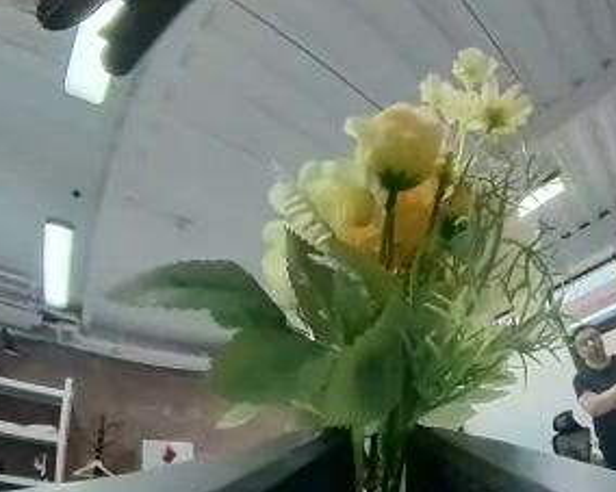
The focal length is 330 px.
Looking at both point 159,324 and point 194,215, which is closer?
point 194,215

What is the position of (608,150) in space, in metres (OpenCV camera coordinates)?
(2.389, -0.843, 1.934)

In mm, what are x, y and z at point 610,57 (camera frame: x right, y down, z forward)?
(1789, -1240, 1345)

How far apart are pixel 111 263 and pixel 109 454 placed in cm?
207.9

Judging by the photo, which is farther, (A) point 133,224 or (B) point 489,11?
(A) point 133,224

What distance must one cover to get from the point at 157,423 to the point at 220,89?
143.31 inches

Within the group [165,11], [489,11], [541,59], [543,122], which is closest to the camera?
[165,11]

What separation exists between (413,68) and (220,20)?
100.0cm

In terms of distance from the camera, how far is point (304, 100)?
177.0 centimetres

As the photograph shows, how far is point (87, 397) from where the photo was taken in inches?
127.43

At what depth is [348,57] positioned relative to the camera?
1570 mm

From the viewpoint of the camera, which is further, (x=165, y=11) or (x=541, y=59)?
(x=541, y=59)

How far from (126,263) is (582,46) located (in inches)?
148.01

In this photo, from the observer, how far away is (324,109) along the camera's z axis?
5.970 ft

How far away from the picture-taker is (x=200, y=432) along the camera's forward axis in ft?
12.260

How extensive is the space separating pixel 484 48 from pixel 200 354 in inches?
177.50

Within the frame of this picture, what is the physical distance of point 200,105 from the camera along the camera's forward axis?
176.3cm

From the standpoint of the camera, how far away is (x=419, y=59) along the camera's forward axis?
155.7 centimetres

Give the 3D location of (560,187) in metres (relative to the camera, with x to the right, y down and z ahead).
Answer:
(1.657, -0.423, 1.765)

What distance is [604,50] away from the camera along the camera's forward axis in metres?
1.326

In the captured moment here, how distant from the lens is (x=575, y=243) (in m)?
2.772

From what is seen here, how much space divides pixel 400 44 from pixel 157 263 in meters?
2.547

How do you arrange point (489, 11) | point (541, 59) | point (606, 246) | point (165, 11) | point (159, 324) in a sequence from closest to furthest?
point (165, 11) < point (489, 11) < point (541, 59) < point (606, 246) < point (159, 324)
